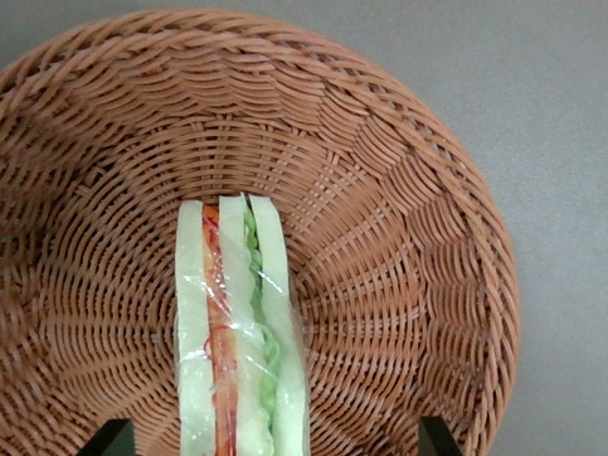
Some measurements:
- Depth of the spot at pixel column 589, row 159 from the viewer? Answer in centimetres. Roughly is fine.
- 25 cm
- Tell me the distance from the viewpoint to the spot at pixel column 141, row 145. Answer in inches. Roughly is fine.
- 10 in
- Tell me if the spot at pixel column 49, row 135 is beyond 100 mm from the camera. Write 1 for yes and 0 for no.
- 1
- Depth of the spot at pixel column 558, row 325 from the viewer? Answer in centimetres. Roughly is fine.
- 27 cm
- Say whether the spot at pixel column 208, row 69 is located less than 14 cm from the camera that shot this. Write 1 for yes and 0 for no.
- 0
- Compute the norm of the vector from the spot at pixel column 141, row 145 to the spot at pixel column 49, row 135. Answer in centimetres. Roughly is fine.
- 4 cm
